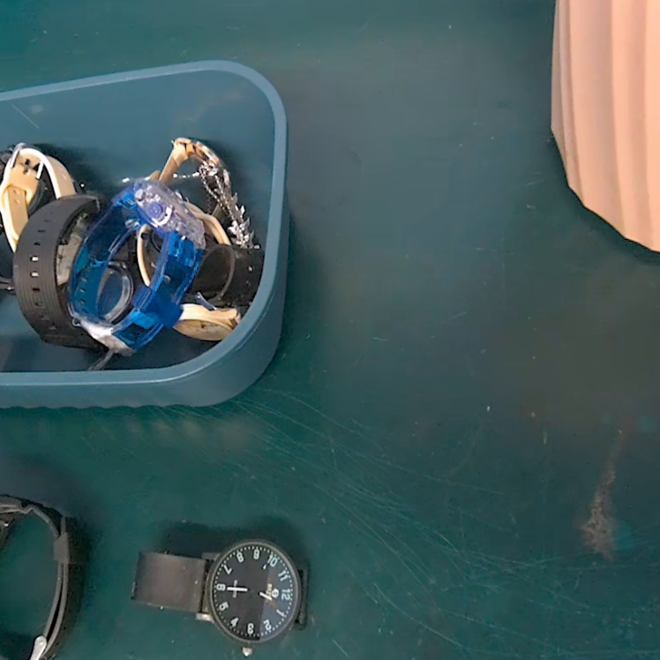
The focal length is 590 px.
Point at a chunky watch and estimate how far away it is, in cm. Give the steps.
Position in the image: (242, 590)
Edges: (164, 553), (306, 621)
Span in pixels = sqrt((306 - 164)^2 + (621 - 553)^2) = 157 px
True span: about 6.7 cm
Depth = focal length * true span / span in pixels = 590 * 6.7 / 157 = 25.2 cm
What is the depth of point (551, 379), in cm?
27.1
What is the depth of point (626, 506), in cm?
24.5
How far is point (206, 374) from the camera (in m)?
0.246
